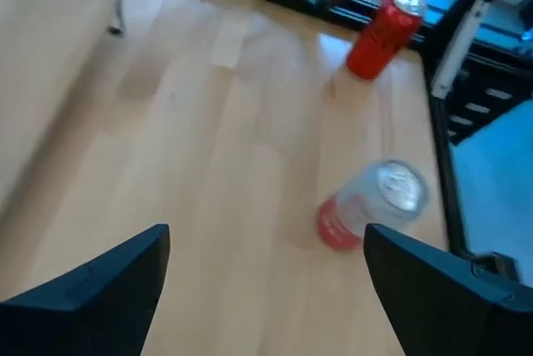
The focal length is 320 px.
lateral correction for the can at (383, 197) = right
